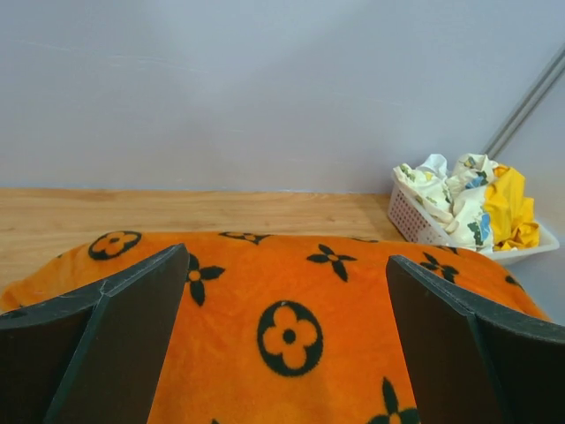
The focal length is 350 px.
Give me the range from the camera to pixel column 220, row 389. 25.1 cm or so.
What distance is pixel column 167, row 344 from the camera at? Maybe 12.9 cm.
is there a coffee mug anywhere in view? No, no mug in view.
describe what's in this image Two dark gripper fingers are over an orange cloth with a dark flower pattern on a wooden surface, with a basket of bunched-up white and yellow material at the right by a pale wall.
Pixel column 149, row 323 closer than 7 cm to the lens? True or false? false
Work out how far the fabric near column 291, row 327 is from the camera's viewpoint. Its depth is about 29.1 cm.
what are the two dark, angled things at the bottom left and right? They're the gripper's fingers.
